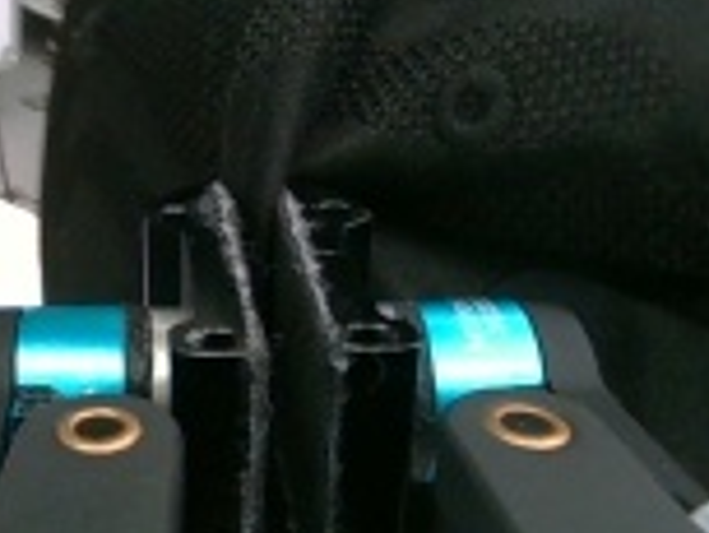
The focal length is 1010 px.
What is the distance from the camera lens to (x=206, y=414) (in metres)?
0.083

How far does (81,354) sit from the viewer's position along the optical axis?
3.28 inches

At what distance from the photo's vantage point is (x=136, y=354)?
85mm

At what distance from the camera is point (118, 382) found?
0.272ft

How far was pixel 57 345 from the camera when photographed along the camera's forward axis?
0.083 m

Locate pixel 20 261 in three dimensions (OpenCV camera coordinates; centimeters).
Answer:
(-20.4, -0.2, 59.4)

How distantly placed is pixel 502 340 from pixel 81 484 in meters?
0.038

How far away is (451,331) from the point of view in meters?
0.086

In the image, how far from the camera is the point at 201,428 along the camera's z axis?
84mm

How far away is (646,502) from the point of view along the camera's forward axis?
6.8cm

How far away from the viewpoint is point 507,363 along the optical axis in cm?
8.4

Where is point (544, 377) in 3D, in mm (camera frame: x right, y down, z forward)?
(14, 9, 84)

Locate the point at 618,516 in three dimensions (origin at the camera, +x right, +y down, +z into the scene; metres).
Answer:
(0.015, 0.015, 0.066)
